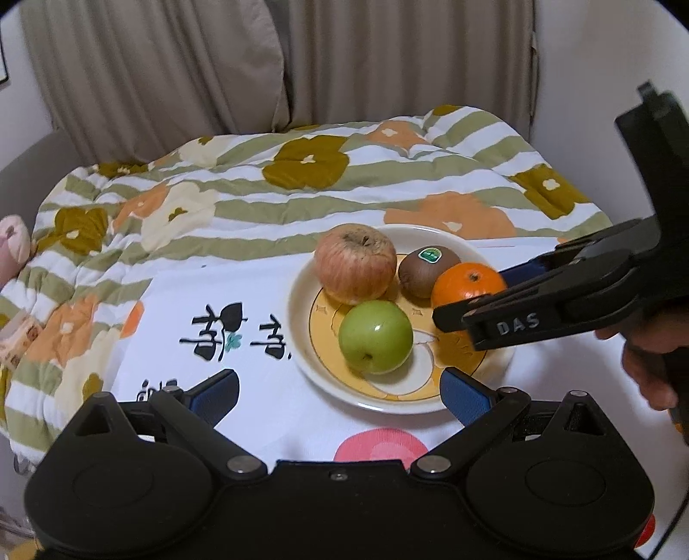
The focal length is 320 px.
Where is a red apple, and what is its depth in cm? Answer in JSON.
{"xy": [355, 263], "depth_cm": 24.8}
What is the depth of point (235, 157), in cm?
99.2
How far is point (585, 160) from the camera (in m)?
0.806
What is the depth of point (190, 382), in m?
0.263
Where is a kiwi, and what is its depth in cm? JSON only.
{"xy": [428, 272], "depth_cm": 26.6}
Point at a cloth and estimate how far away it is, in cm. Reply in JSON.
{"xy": [172, 328], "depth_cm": 30.7}
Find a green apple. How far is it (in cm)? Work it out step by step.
Position in the image: (376, 336)
Opposite edges: (370, 300), (381, 375)
Apparent size = √((381 - 370)² + (375 - 300)²) = 76 px
Real size ≈ 5.4 cm
Distance from the camera = focal length · real size / apparent size = 320 · 5.4 / 76 = 22.7 cm
